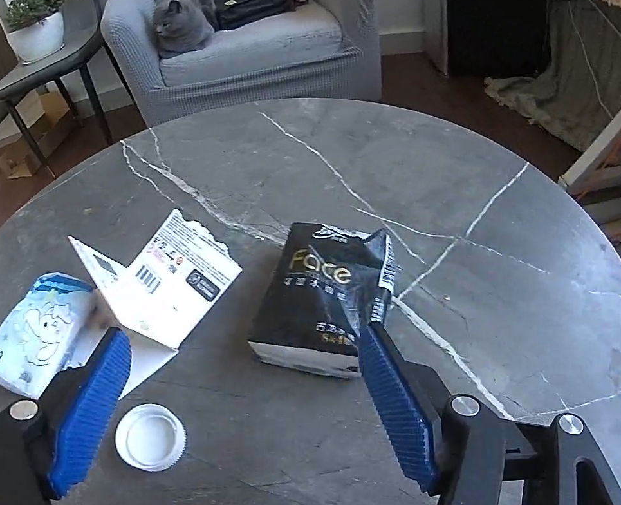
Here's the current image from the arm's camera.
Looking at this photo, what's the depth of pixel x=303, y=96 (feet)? Roughly 3.2 feet.
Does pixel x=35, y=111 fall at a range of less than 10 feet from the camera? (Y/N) Y.
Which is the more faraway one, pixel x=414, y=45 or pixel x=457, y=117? Pixel x=414, y=45.
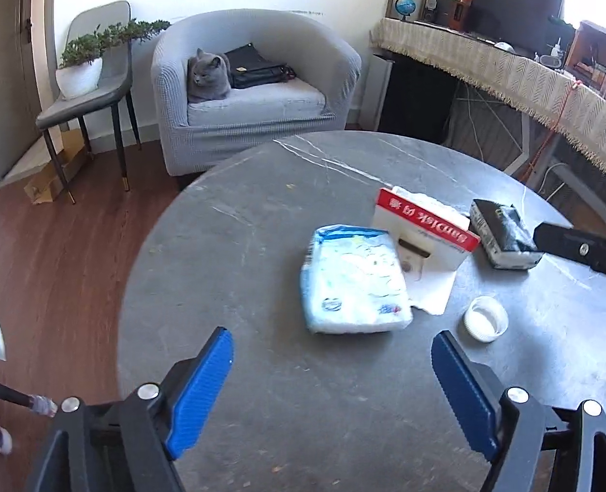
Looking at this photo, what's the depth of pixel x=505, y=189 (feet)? Roughly 1.0 feet.
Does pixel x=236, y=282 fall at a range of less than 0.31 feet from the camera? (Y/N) N.
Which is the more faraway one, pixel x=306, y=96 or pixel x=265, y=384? Pixel x=306, y=96.
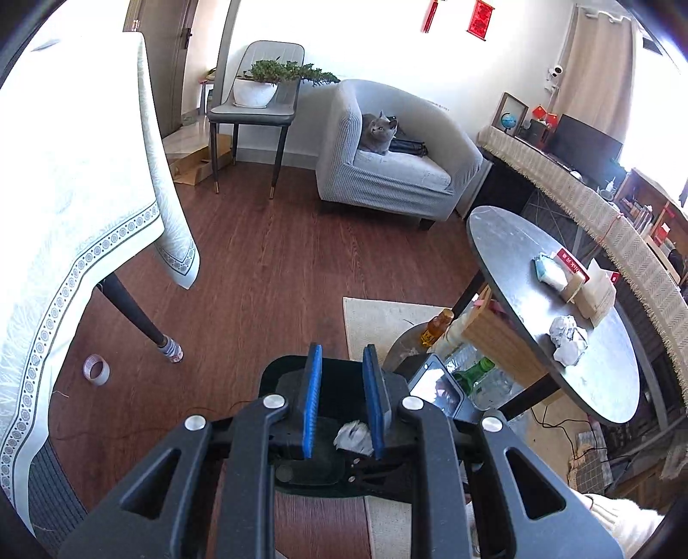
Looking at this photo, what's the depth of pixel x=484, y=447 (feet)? Roughly 0.2 feet.
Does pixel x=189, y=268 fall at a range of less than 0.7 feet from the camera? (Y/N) N.
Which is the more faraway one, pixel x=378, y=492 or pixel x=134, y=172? Pixel x=134, y=172.
